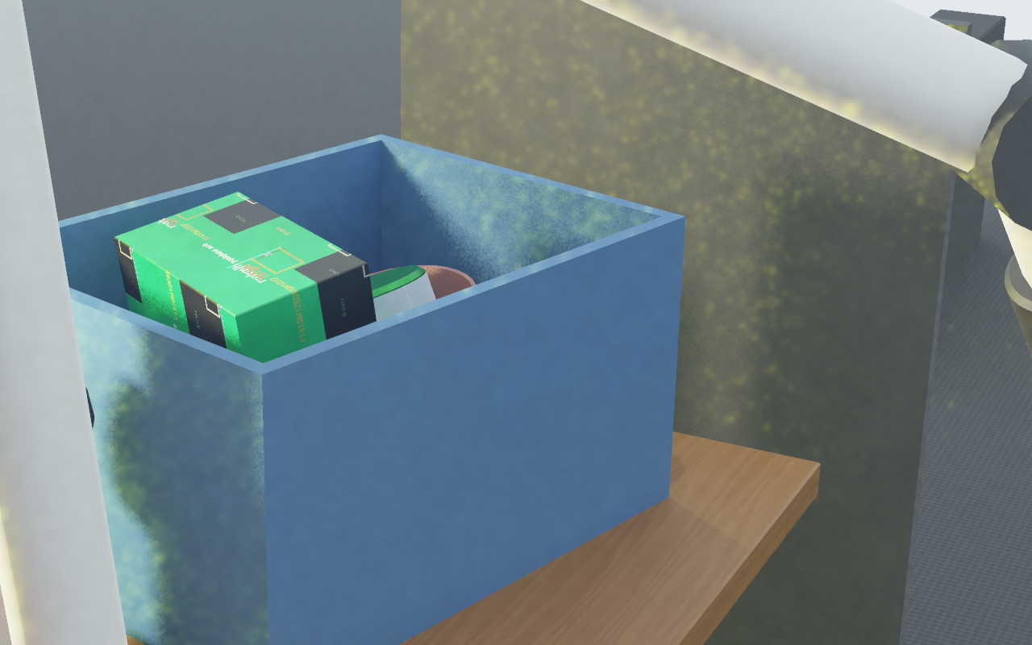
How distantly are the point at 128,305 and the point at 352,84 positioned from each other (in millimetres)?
4022

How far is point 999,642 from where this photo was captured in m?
2.546

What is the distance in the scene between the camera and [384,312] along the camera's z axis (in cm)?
134.4

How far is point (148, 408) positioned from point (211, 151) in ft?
11.659

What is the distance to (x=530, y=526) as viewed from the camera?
4.257ft

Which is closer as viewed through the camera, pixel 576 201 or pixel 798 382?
pixel 576 201

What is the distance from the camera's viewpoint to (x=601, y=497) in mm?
1355

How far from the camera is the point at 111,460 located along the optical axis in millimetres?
1181

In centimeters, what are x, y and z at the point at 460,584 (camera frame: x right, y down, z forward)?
(-3.6, 17.2, 125.3)

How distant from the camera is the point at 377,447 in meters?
1.153

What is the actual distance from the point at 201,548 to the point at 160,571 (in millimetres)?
51

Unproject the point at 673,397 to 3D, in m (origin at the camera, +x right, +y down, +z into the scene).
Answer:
(0.115, 0.055, 1.395)

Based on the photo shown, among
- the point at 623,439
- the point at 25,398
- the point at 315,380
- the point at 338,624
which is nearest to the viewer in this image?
the point at 25,398

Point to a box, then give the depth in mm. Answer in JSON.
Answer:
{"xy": [243, 279], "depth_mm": 1210}

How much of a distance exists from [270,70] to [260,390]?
14.553 feet

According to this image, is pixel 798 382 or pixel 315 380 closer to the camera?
pixel 315 380

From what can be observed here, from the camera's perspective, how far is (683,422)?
74.63 inches

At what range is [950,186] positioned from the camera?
5.595 feet
